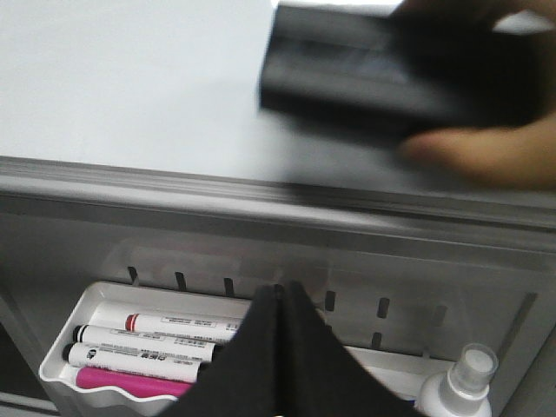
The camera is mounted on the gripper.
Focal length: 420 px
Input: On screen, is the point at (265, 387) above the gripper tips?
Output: Nope.
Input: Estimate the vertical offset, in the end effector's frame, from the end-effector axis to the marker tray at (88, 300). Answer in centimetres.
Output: The up/down offset of the marker tray at (88, 300) from the tool axis, in the gripper's own frame, is 12.5 centimetres down.
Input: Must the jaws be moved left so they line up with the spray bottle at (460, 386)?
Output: nope
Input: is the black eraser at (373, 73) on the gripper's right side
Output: yep
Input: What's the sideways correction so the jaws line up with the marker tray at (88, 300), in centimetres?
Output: Should be 15.3 centimetres to the left.
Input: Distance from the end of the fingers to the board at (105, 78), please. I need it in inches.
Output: The board at (105, 78) is 7.7 inches away.
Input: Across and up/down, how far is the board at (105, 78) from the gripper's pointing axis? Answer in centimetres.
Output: To line the gripper up with the board at (105, 78) in its own frame, it should move 10.0 centimetres to the left and 4.9 centimetres up.
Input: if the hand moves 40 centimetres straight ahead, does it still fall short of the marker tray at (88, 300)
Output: nope
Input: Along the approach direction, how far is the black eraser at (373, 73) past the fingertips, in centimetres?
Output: About 6.3 centimetres along the axis.
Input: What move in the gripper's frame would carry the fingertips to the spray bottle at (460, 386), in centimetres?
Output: It's 11.1 centimetres to the right, 12.9 centimetres down and 10.6 centimetres forward.
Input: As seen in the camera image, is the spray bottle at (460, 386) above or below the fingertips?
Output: In the camera image, the spray bottle at (460, 386) is below the fingertips.
